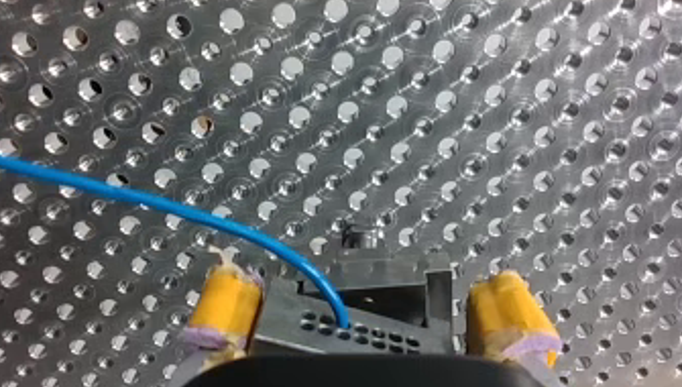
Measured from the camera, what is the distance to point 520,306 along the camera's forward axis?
5.23 inches

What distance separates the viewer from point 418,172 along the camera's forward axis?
0.26 m

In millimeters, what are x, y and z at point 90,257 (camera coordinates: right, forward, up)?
(-111, 277, -29)

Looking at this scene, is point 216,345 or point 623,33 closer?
point 216,345

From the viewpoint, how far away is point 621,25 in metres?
0.24

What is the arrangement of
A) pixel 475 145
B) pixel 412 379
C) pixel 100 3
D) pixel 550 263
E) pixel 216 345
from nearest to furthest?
pixel 412 379 → pixel 216 345 → pixel 100 3 → pixel 475 145 → pixel 550 263

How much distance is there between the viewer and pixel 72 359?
299 mm

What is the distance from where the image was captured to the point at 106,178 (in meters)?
0.26

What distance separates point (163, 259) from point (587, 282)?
0.19 m

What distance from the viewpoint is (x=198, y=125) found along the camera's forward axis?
253 millimetres

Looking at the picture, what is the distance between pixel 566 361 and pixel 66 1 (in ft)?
0.90

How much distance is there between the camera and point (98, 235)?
272 millimetres

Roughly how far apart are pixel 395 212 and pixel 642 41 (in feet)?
0.39

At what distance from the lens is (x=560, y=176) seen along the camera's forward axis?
26.1 centimetres

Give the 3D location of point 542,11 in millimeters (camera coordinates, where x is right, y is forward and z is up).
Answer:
(77, 234, 70)

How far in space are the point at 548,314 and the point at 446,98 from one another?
0.391 ft

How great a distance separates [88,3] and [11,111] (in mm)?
56

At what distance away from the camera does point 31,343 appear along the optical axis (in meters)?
0.29

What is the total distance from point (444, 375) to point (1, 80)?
0.23 metres

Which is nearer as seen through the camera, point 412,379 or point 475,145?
point 412,379

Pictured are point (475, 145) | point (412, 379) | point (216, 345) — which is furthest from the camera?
point (475, 145)

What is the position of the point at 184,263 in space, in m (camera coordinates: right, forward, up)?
(-0.071, 0.279, -0.032)

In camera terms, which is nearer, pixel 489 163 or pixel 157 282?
pixel 489 163
